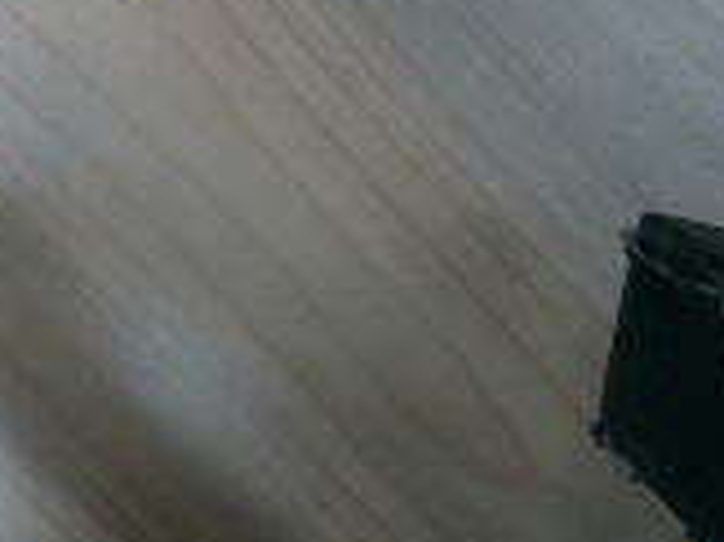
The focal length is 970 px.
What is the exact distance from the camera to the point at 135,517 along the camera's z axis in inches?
4.58

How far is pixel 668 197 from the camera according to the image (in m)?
0.123

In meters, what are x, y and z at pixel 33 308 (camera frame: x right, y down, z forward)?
(-0.039, 0.005, 0.111)

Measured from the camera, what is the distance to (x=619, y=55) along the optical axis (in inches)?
4.72

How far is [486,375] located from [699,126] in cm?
3.8

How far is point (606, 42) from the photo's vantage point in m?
0.119

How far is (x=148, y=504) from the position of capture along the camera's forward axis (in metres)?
0.116

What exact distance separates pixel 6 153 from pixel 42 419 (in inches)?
1.28

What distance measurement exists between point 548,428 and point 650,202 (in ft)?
0.095

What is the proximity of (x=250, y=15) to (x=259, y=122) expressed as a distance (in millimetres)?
12

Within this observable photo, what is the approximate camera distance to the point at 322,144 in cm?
11.5

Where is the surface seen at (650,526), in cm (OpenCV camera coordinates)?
(3.3, 3.0, 12.8)

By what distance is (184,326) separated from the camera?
0.375ft

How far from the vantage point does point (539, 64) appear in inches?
4.66

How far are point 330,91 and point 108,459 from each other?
5.1 centimetres

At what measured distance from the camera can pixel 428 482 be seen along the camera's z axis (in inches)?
4.81

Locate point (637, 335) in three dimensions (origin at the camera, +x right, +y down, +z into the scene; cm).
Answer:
(2.4, 0.6, 9.8)

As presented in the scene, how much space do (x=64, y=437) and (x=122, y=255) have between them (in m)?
0.023
